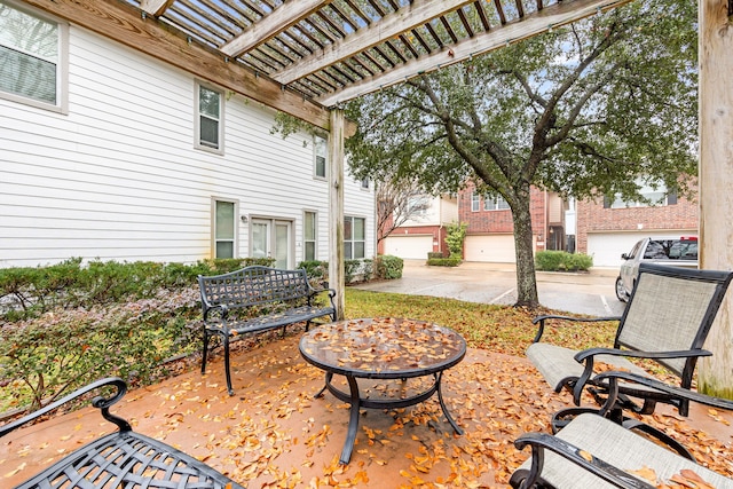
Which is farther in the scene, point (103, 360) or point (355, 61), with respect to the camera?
point (355, 61)

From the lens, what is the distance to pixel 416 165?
709 centimetres

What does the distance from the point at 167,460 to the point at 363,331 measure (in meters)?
1.72

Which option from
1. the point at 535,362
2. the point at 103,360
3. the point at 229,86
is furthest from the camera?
the point at 229,86

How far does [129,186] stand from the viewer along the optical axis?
18.9 feet

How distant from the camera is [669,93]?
538 cm

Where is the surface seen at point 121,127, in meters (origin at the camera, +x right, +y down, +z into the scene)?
(-4.41, -2.11, 5.65)

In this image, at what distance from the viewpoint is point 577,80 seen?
589 cm

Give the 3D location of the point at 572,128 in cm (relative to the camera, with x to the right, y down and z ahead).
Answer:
(403, -226, 614)

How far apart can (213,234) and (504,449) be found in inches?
264

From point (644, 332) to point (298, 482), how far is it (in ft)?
8.60

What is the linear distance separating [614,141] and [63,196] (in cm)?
1019

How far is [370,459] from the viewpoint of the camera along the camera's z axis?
2.01m

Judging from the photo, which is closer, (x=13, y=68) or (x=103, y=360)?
(x=103, y=360)

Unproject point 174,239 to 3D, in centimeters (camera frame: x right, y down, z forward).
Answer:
(-389, -9, 636)

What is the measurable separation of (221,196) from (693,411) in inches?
310

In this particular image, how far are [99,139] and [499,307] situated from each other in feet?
27.2

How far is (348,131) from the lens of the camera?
4938 mm

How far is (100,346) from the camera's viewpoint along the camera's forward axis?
275 centimetres

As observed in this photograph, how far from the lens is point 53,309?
9.64 feet

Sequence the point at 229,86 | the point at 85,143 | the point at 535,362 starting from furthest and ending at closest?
1. the point at 85,143
2. the point at 229,86
3. the point at 535,362

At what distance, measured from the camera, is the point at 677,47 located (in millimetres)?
4473

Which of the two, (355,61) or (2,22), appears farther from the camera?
(2,22)
